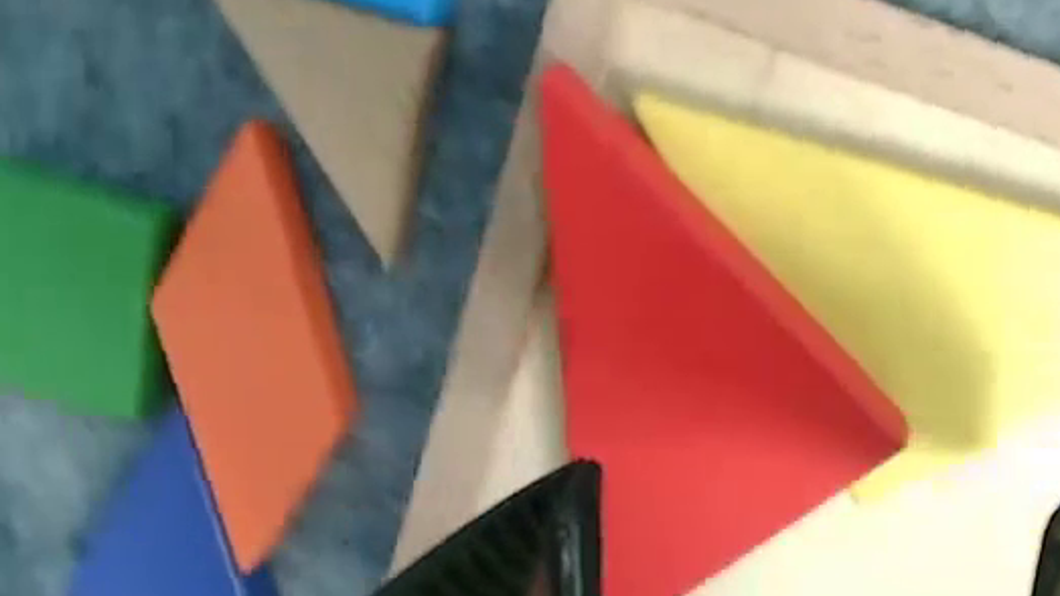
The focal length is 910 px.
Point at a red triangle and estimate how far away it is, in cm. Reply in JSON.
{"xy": [692, 371], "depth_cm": 12.8}
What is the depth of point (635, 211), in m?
0.12
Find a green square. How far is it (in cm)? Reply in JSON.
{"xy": [73, 290], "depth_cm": 14.0}
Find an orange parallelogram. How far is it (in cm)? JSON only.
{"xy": [256, 341], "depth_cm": 14.0}
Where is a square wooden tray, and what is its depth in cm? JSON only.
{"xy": [886, 15], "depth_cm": 11.7}
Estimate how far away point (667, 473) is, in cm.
13.5
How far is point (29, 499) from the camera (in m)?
0.16
